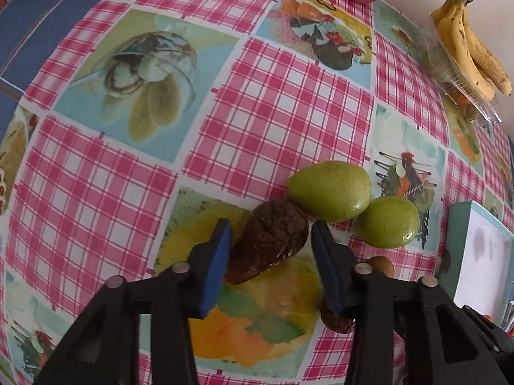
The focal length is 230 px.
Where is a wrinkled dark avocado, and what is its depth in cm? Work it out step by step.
Location: (277, 228)
Edges: (248, 217), (275, 264)
Apparent span = √((275 - 248)² + (264 - 217)²) = 54 px
True span ≈ 2.7 cm
Distance = focal length × true span / apparent span = 230 × 2.7 / 54 = 11.5 cm
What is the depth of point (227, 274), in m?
0.111
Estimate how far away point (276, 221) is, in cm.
10.9
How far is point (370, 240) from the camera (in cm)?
13.1
